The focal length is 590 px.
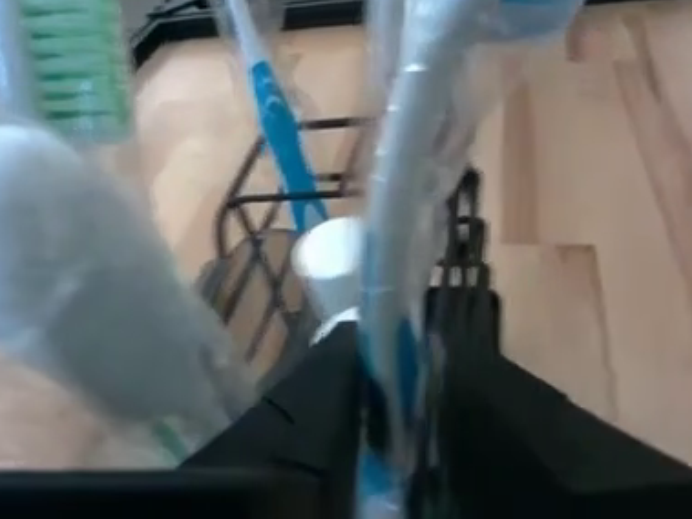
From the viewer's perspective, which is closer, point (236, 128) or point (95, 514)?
point (95, 514)

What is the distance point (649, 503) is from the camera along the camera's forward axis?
44mm

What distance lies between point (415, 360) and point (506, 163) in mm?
275

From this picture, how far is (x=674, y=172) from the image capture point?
1.037ft

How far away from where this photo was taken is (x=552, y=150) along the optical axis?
34.7cm

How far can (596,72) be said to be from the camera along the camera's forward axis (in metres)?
0.407

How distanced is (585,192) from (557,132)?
0.202ft

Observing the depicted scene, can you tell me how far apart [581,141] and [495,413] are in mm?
316

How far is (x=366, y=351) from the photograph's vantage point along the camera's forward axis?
0.092 meters

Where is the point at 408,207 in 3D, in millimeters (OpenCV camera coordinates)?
(9, -7, 83)

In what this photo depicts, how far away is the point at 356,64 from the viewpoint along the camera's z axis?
472mm

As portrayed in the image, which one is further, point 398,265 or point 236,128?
point 236,128

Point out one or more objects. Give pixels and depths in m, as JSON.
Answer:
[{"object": "blue-and-white brush", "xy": [397, 185], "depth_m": 0.082}]

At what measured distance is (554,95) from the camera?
39.0 centimetres

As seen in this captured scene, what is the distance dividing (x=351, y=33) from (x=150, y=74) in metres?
0.180

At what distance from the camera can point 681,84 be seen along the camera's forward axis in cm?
37.7

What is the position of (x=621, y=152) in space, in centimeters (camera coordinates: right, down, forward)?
(15.7, -6.1, 33.6)

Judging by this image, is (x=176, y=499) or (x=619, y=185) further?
(x=619, y=185)
